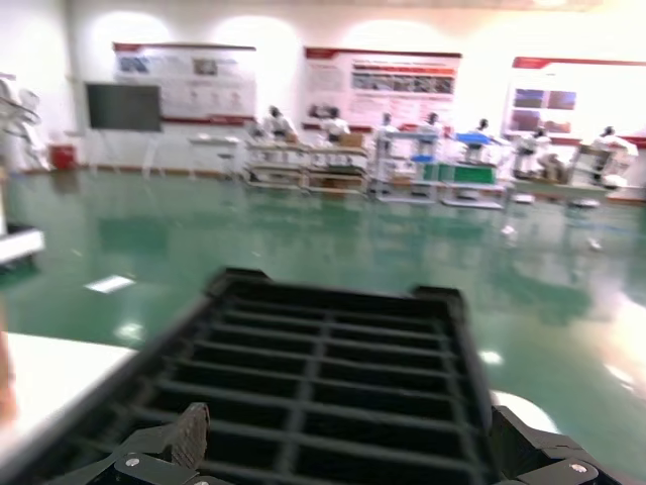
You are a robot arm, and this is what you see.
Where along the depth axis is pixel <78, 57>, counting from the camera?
Pixel <78, 57> sits about 21.8 ft away.
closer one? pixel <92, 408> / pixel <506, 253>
The closer one is pixel <92, 408>.
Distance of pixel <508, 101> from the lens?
About 21.1 ft from the camera.
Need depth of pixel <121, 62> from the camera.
The depth is 21.9 ft.
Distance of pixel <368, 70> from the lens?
Roughly 21.3 ft from the viewpoint.
